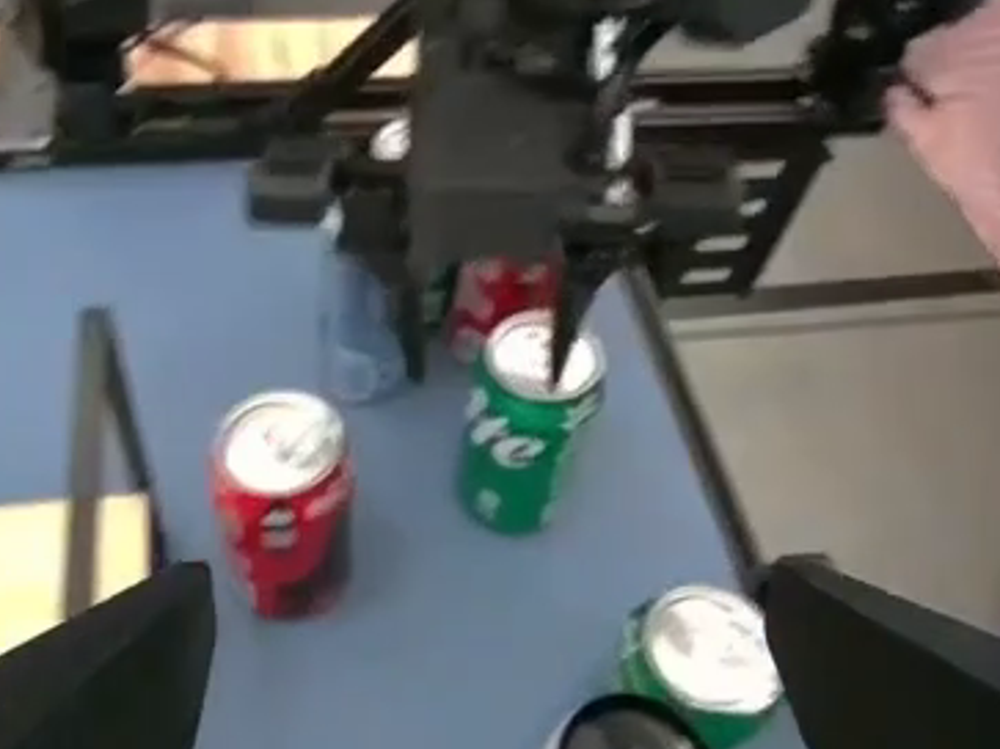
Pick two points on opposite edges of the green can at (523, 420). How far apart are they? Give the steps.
Actual span ~ 5.5 cm
Opposite edges: (471, 396), (571, 442)
Apparent span = sqrt((571 - 471)**2 + (442 - 396)**2) = 110 px
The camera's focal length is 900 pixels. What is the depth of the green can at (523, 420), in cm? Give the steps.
Depth = focal length * actual span / apparent span = 900 * 5.5 / 110 = 45.0 cm
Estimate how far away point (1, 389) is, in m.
0.554
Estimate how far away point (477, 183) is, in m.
0.277
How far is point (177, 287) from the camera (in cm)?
61.6
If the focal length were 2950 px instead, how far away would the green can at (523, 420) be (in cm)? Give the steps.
Depth = focal length * actual span / apparent span = 2950 * 5.5 / 110 = 147.5 cm
